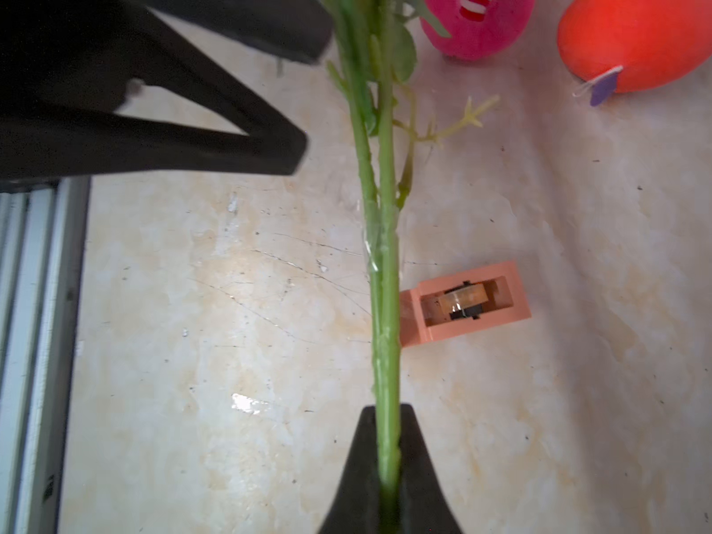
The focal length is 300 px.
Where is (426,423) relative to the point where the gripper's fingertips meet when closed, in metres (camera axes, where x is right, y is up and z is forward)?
(0.053, -0.080, 0.166)

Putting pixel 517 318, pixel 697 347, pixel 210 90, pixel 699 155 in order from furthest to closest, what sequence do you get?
pixel 699 155, pixel 697 347, pixel 517 318, pixel 210 90

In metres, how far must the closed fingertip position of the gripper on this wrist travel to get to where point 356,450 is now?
0.018

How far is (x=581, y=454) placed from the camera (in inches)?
9.33

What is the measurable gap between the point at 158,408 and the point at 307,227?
0.210m

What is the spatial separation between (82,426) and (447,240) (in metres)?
0.383

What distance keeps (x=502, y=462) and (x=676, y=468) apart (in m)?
0.142

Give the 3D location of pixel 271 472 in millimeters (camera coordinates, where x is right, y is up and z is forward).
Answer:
(-72, -167, 272)

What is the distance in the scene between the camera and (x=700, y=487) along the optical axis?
0.717 feet

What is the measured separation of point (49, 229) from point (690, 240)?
656 millimetres

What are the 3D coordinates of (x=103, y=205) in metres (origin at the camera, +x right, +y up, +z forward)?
(-0.276, 0.063, 0.358)

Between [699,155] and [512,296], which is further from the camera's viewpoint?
[699,155]

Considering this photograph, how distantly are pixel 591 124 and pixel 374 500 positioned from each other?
15.41 inches

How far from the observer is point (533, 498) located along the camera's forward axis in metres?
0.236

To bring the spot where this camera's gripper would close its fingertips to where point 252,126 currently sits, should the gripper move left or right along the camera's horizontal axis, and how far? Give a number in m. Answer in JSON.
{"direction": "left", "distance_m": 0.044}

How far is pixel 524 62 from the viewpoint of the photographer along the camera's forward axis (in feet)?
1.065

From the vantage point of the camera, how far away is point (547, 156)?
0.297 m

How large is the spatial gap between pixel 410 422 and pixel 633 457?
0.280 meters

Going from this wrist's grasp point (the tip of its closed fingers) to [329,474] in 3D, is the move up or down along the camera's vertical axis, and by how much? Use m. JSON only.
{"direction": "down", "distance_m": 0.118}

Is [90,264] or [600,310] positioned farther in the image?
[90,264]

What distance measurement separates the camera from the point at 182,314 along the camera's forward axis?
31.6 centimetres

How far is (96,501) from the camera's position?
0.290 m

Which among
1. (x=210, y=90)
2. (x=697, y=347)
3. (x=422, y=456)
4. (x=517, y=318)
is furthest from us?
(x=697, y=347)

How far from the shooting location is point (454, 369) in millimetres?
267

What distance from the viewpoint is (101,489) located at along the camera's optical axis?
29.1cm

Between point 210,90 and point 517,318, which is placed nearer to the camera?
point 210,90

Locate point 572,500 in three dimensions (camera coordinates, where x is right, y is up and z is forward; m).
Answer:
(0.179, -0.179, 0.231)
